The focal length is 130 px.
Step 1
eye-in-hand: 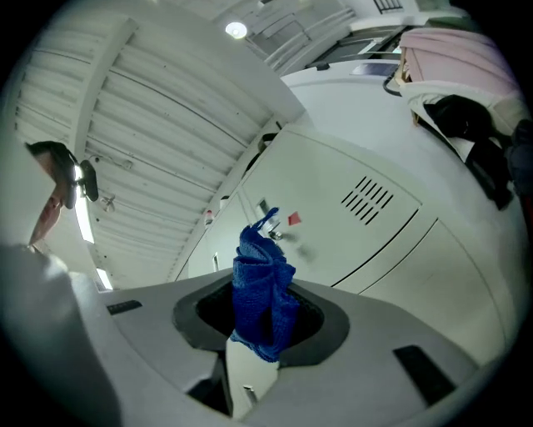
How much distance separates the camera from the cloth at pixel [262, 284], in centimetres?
~7.3 centimetres
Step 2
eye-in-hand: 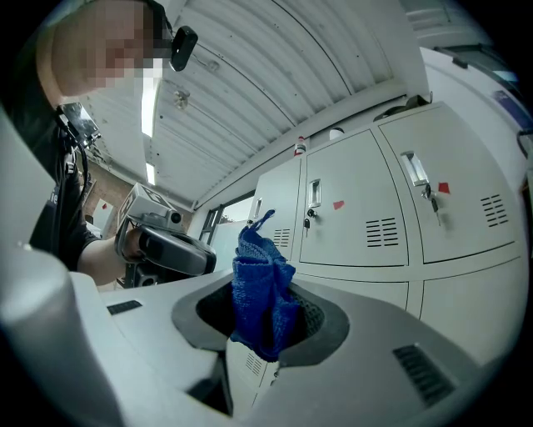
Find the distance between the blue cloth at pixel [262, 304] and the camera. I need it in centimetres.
~7.2 centimetres
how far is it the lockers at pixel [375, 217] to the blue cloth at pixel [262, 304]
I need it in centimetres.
~30.9 centimetres
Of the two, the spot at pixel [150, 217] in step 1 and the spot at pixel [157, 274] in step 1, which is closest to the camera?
the spot at pixel [150, 217] in step 1
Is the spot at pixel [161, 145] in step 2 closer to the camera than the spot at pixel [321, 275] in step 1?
nope
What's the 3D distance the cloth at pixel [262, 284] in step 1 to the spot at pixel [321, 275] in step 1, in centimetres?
~17.0 centimetres
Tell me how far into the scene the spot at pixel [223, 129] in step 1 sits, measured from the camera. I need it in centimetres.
~118.5 centimetres
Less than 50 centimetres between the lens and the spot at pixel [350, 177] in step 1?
yep
